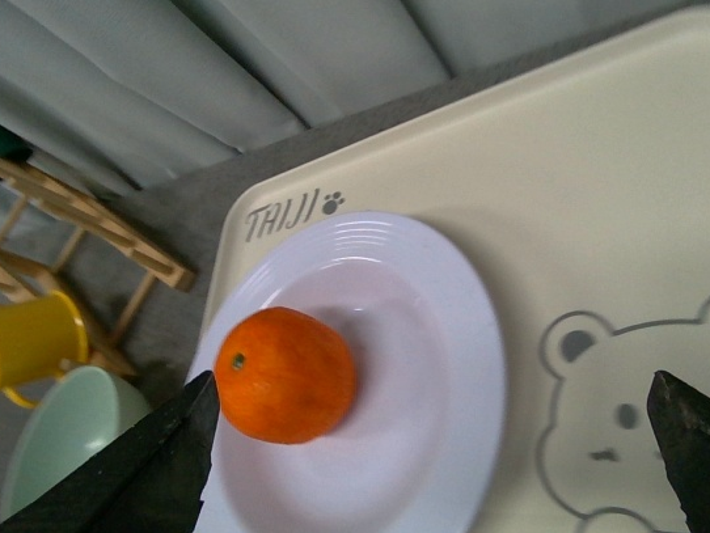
For this image, determine the depth of the point at (x=130, y=465). (Unit: inches) Tell me briefly.
Answer: Somewhere near 2.9in.
Estimate the distance between the camera and the point at (x=383, y=223). (Unit: inches) Tell me briefly.
Answer: 13.1in from the camera.
Which of the point at (x=653, y=309) and the point at (x=223, y=287) is at the front, depth-wise? Tell me briefly.
Answer: The point at (x=653, y=309) is closer to the camera.
State how much farther from the camera the point at (x=389, y=114) is than the point at (x=563, y=457). (Unit: inches) Tell me briefly.
Answer: Roughly 6.4in.
Can you tell if the point at (x=220, y=240) is more than 40in away from the camera? Write 1 for yes and 0 for no.
Answer: 0
